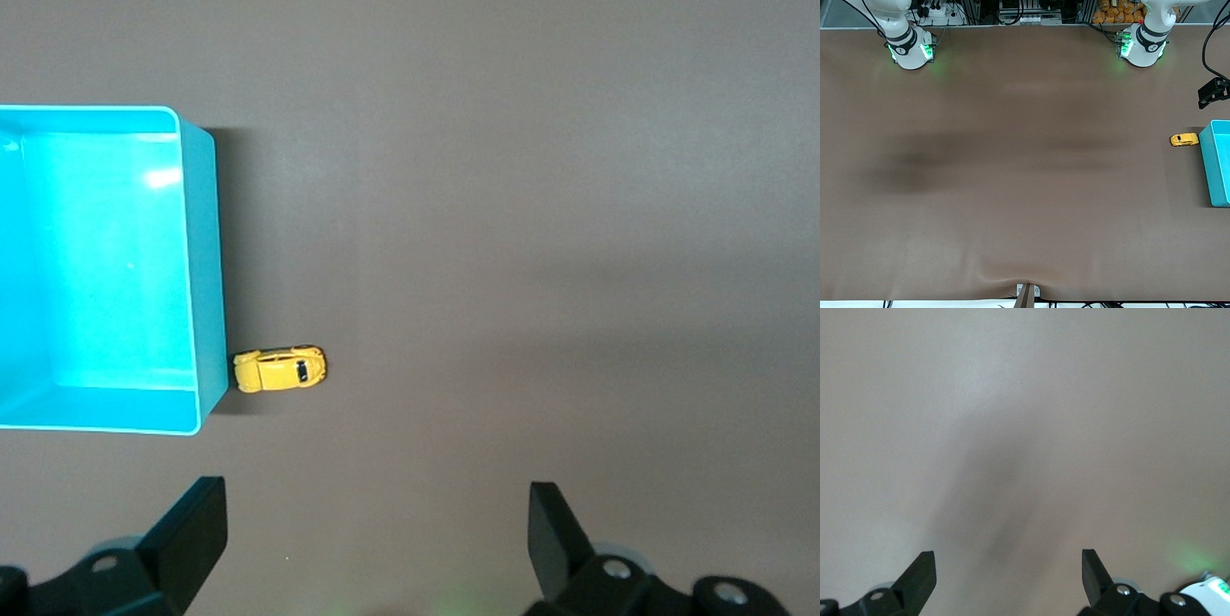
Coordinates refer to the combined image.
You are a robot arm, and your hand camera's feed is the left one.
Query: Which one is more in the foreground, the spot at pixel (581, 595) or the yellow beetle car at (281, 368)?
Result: the spot at pixel (581, 595)
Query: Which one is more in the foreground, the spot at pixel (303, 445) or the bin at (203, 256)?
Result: the bin at (203, 256)
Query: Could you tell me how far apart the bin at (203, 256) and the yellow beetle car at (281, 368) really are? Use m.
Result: 0.149 meters
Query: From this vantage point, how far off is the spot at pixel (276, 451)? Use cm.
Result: 63.9 centimeters
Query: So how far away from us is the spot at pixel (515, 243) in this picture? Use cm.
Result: 57.6 centimeters
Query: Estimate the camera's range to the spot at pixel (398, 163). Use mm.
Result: 564 millimeters
